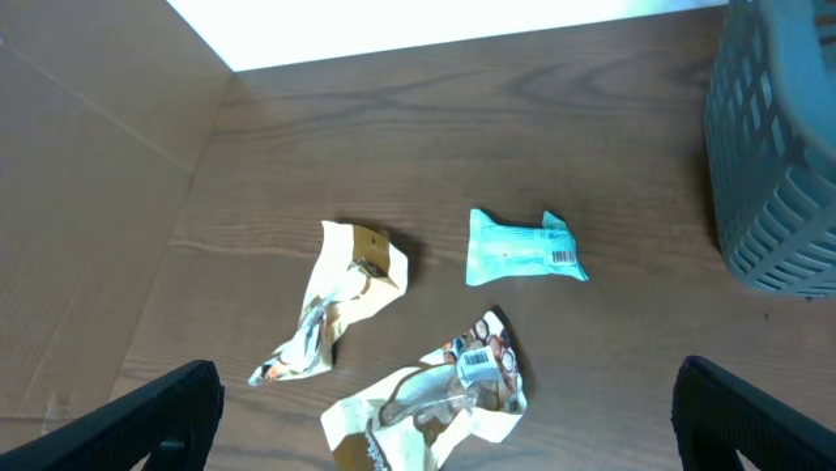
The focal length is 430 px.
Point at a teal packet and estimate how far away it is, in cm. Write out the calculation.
Location: (524, 249)
Edge pixels: (468, 247), (576, 247)
Size in the image = 576 - 468 = 108 px
Physical size ≈ 11.3 cm
Depth = focal length · physical size / size in the image = 430 · 11.3 / 108 = 45.0 cm
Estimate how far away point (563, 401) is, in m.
0.41
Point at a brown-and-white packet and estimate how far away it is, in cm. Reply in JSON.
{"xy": [438, 408], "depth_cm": 42.5}
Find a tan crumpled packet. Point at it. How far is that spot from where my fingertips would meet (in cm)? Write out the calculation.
Where the fingertips would meet: at (416, 386), depth ≈ 9.5 cm
Tan crumpled packet: at (337, 304), depth ≈ 48.0 cm
Forward = object depth - fingertip depth = 48.0 - 9.5 = 38.5 cm
Right of the fingertips ≈ -9.3 cm
Down from the fingertips ≈ 4.3 cm
Distance = √(forward² + right² + down²) = √(38.5² + (-9.3)² + 4.3²) = 39.8 cm
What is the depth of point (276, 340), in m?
0.54
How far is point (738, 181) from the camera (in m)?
0.34
